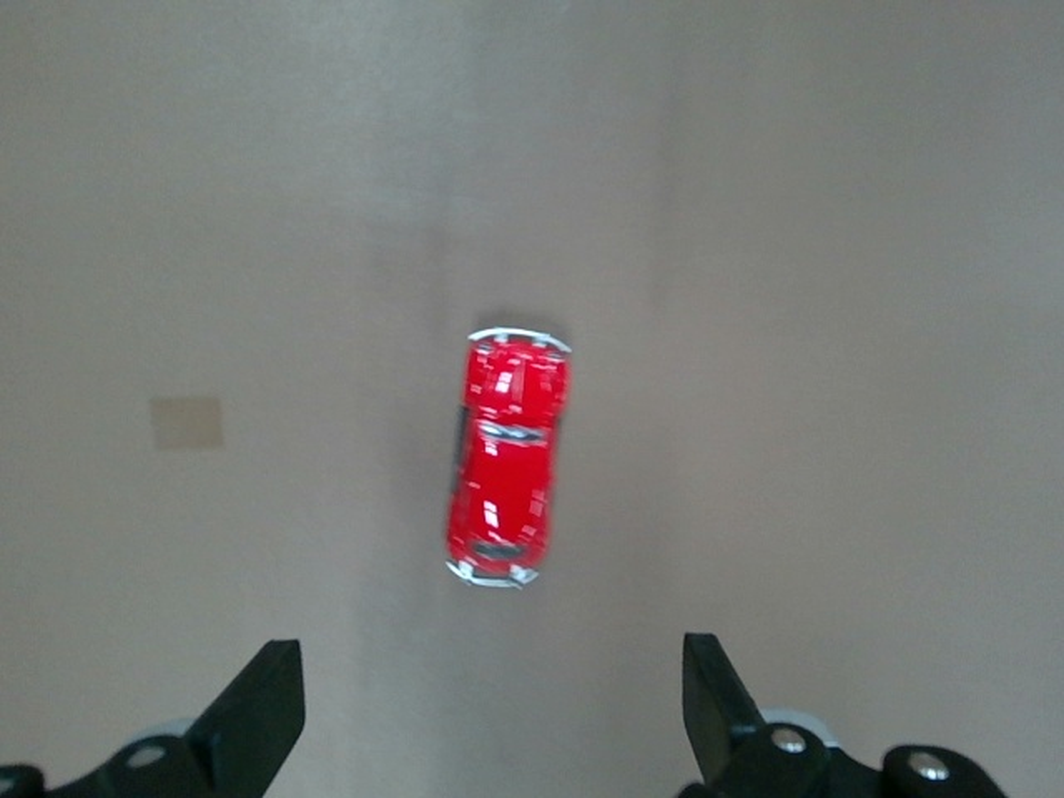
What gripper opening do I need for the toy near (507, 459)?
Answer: The toy near (507, 459): about 4.1 centimeters.
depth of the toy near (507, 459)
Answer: The toy near (507, 459) sits about 27.0 centimeters away.
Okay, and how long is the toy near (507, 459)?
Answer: 11.6 centimeters or so.
